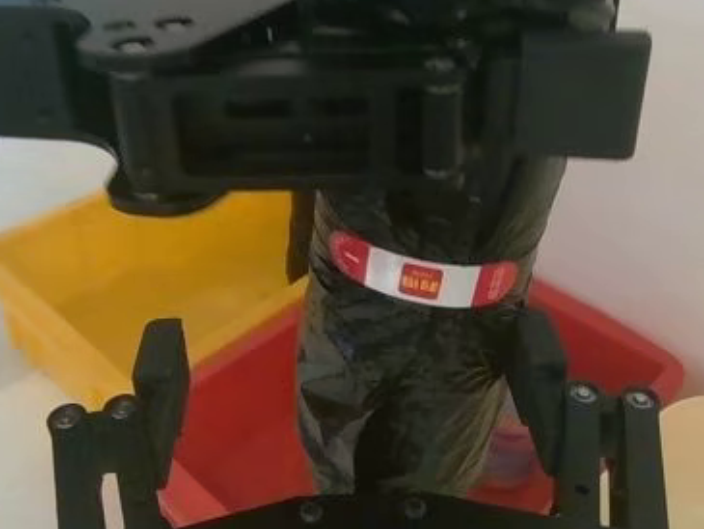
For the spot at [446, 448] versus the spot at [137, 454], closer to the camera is the spot at [137, 454].
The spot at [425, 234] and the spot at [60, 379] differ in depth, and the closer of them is the spot at [425, 234].
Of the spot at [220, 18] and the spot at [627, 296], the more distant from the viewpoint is the spot at [627, 296].
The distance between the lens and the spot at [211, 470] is 0.41 meters.
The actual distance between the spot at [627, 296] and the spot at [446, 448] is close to 0.30 meters.
